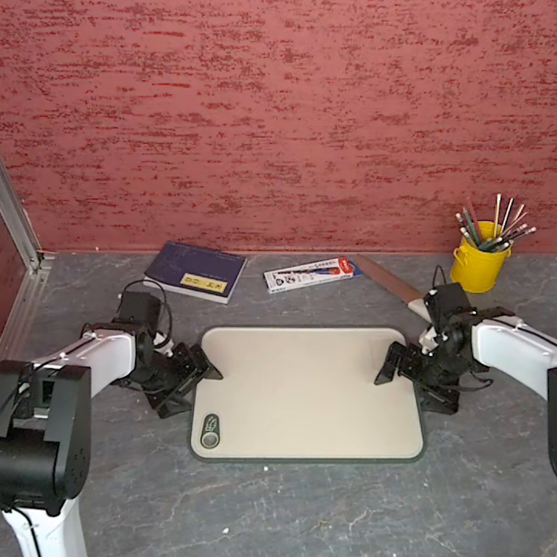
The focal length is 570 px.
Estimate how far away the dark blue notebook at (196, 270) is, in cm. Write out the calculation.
Edges: (155, 259), (238, 282)
Real span ≈ 18.6 cm
Span in pixels = √((238 − 155)² + (282 − 259)²) = 86 px
Distance from the camera = focal length × real span / span in pixels = 570 × 18.6 / 86 = 123.3 cm
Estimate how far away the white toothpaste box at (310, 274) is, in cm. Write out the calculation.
Edges: (264, 283), (357, 264)
Real span ≈ 20.5 cm
Span in pixels = √((357 − 264)² + (283 − 264)²) = 95 px
Distance from the camera = focal length × real span / span in pixels = 570 × 20.5 / 95 = 123.0 cm
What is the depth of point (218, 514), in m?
0.885
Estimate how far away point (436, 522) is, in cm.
87.8
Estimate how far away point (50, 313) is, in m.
1.137
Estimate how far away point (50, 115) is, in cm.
101.5
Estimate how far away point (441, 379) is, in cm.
87.2
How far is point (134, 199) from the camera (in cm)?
115.7
